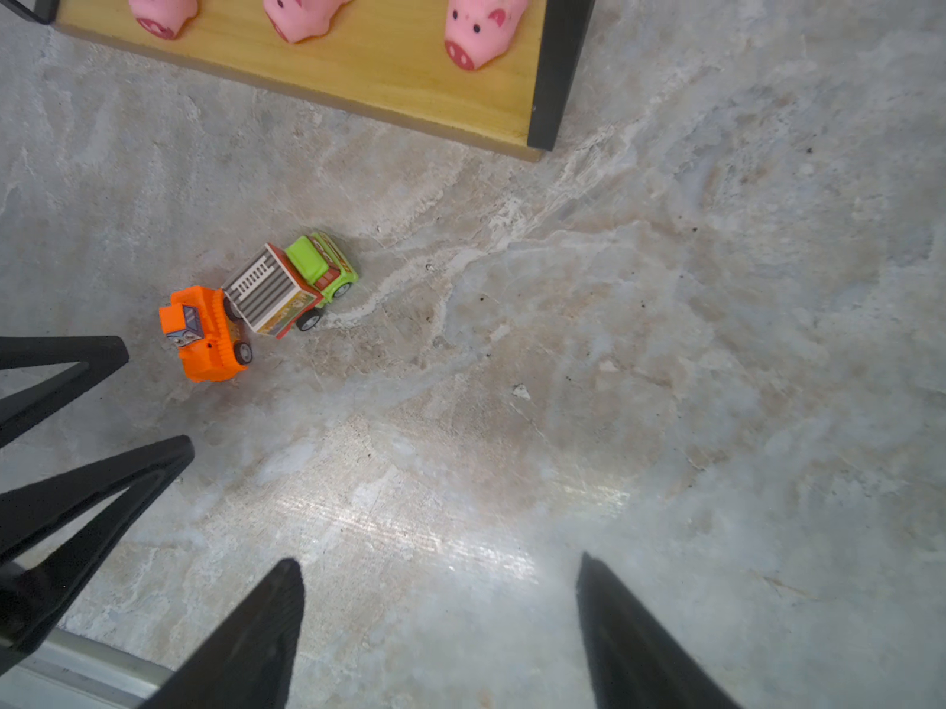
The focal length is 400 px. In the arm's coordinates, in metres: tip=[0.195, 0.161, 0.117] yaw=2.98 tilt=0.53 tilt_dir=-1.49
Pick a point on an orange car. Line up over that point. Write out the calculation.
Orange car: at (200, 318)
Going straight down, the gripper lands at: (466, 472)
Offset right in the picture ≈ -0.127 m
Offset up in the picture ≈ 0.071 m
Picture right, in the arm's axes = (cos(yaw), sin(yaw)) = (cos(2.98), sin(2.98)) = (-0.987, 0.161)
Picture up, in the arm's axes = (-sin(yaw), cos(yaw)) = (-0.161, -0.987)
Move = offset right × picture right + offset up × picture up = -0.127 × (-0.987, 0.161) + 0.071 × (-0.161, -0.987) = (0.114, -0.091) m
Goal = tip + move = (0.195, 0.161) + (0.114, -0.091) = (0.309, 0.070) m
Distance to move = √(0.114² + (-0.091)²) = 0.146 m
Lined up before moving (within 0.02 m)? 0.146 ≥ 0.02, so no
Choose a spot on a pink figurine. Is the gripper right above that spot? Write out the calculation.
Pink figurine: at (472, 48)
Going straight down, the gripper lands at: (466, 472)
Offset right in the picture ≈ 0.006 m
Offset up in the picture ≈ 0.180 m
Picture right, in the arm's axes = (cos(yaw), sin(yaw)) = (cos(2.98), sin(2.98)) = (-0.987, 0.161)
Picture up, in the arm's axes = (-sin(yaw), cos(yaw)) = (-0.161, -0.987)
Move = offset right × picture right + offset up × picture up = 0.006 × (-0.987, 0.161) + 0.180 × (-0.161, -0.987) = (-0.035, -0.177) m
Goal = tip + move = (0.195, 0.161) + (-0.035, -0.177) = (0.160, -0.016) m
Distance to move = √((-0.035)² + (-0.177)²) = 0.180 m
Lined up (within 0.02 m)? 0.180 ≥ 0.02, so no
